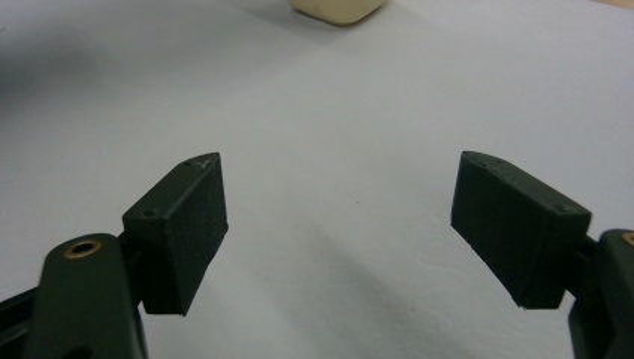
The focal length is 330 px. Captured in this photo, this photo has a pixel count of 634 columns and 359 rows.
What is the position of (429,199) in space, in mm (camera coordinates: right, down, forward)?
(60, 11, 173)

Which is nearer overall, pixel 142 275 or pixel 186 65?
pixel 142 275

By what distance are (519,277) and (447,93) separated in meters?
0.17

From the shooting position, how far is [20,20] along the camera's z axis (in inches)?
12.66

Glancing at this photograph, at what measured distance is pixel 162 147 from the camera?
8.10 inches

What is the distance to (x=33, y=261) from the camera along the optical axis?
16.2cm

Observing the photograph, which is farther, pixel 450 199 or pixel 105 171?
pixel 105 171

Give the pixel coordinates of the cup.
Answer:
(340, 11)

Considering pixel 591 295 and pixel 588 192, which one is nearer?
pixel 591 295

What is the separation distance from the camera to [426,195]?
0.574 feet

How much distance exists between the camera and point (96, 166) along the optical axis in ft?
0.65

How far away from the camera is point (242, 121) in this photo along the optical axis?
0.711ft

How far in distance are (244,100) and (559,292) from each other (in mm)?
205

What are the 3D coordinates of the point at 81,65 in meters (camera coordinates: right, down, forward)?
(-0.196, -0.095, 0.269)

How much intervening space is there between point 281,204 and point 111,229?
0.09 m

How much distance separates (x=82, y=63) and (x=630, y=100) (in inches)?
16.07

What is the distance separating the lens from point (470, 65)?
24.4cm

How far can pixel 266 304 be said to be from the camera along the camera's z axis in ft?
0.47
